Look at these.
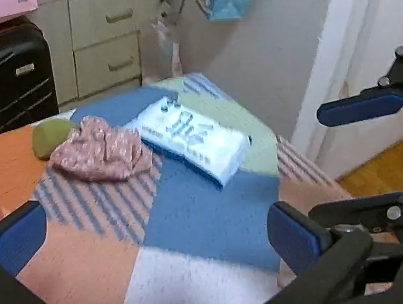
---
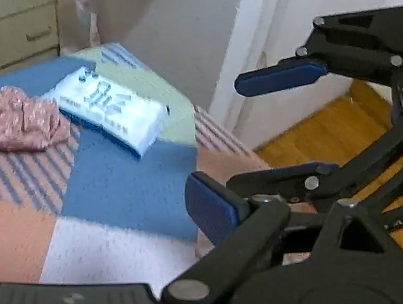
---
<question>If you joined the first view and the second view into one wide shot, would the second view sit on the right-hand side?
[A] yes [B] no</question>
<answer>[A]</answer>
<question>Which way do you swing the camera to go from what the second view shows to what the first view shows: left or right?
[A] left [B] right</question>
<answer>[A]</answer>
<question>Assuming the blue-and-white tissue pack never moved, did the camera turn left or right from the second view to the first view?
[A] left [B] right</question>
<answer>[A]</answer>
